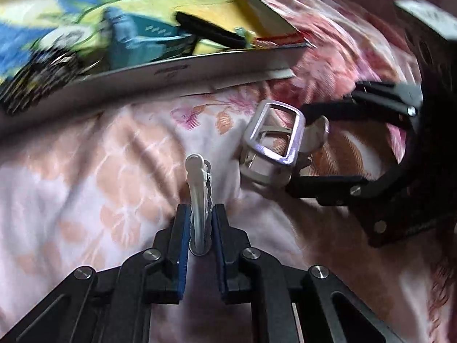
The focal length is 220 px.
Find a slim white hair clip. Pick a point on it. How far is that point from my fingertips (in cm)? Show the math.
Where the fingertips would meet: pixel (199, 213), depth ≈ 13.1 cm
Slim white hair clip: pixel (198, 192), depth ≈ 11.8 cm
Forward = object depth - fingertip depth = 11.8 - 13.1 = -1.3 cm
Right of the fingertips ≈ -0.1 cm
Down from the fingertips ≈ -1.5 cm
Straight-line distance = √(forward² + right² + down²) = √((-1.3)² + (-0.1)² + (-1.5)²) = 2.0 cm
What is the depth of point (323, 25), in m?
0.251
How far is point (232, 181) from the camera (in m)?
0.130
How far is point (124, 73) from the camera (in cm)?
12.0
